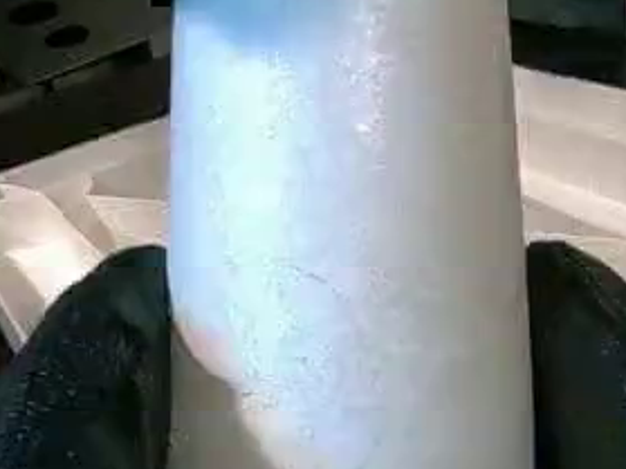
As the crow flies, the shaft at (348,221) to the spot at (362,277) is six millimetres.
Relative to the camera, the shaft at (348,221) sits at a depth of eighty-six millimetres.
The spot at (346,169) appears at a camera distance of eighty-seven millimetres.
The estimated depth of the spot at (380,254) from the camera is eighty-five millimetres.
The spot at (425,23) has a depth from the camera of ninety-one millimetres.
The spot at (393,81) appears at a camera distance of eighty-nine millimetres.
